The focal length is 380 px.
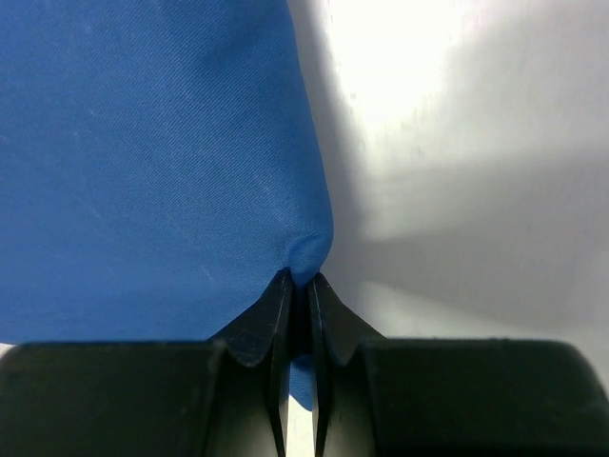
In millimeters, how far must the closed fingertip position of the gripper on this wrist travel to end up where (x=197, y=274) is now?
44

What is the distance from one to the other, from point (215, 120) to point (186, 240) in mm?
53

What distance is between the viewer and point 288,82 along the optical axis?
0.121 metres

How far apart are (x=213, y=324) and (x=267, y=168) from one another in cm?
8.3

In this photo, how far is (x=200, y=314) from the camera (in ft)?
0.565

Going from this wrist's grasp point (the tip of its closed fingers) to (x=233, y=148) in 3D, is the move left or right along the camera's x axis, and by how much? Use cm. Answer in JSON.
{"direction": "left", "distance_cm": 2.1}

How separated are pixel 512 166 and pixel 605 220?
0.030m

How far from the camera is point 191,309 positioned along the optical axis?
0.172 meters

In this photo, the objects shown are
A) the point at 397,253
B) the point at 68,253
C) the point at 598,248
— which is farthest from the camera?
the point at 68,253

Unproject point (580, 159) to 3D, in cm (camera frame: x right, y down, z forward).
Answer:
(8.0, -1.9, 10.6)

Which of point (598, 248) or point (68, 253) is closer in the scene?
point (598, 248)

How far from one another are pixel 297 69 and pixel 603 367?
144 millimetres

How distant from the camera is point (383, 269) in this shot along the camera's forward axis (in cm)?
14.7

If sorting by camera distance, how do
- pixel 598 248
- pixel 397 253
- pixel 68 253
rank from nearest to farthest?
pixel 598 248
pixel 397 253
pixel 68 253

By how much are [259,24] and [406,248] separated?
0.091m

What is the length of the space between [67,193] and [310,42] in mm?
119

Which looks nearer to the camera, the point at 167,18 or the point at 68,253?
the point at 167,18

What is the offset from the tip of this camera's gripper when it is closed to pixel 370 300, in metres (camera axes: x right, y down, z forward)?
(0.031, 0.011, 0.005)

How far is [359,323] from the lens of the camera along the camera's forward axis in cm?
9.1

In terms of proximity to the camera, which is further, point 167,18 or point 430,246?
point 430,246

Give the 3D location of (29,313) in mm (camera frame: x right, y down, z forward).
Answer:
(-148, 47, 201)

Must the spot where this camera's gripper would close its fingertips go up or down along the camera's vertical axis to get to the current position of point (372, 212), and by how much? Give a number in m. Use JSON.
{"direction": "up", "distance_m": 0.024}

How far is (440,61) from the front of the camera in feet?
0.367

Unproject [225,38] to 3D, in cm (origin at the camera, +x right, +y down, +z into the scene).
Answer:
(-2.4, -5.8, 11.4)

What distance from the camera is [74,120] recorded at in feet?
0.462

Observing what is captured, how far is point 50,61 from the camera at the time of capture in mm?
133

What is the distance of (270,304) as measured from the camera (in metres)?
0.105
